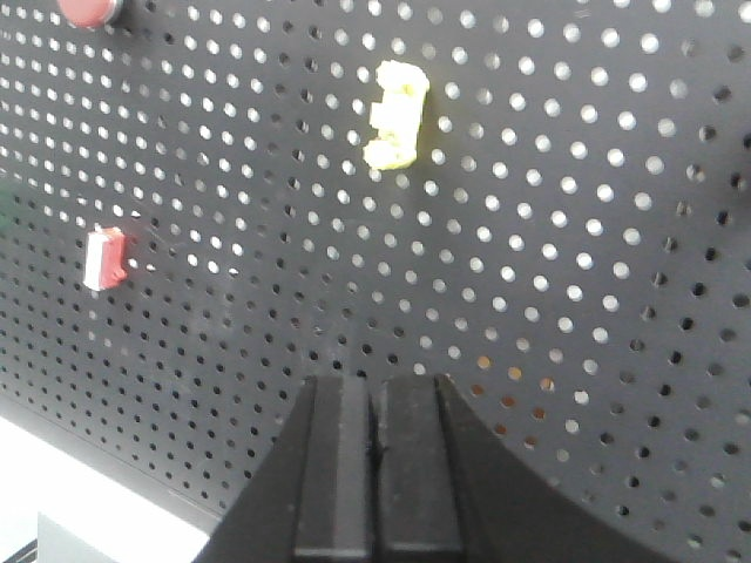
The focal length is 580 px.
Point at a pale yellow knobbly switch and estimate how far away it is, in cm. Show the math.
Location: (397, 116)
Endpoints: (388, 169), (405, 63)
Size in pixels = √((405 - 388)² + (169 - 63)²) = 107 px
Physical size ≈ 5.3 cm
Depth = focal length × physical size / size in pixels = 580 × 5.3 / 107 = 28.7 cm
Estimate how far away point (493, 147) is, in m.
0.280
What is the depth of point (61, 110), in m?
0.399
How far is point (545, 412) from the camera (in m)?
0.291
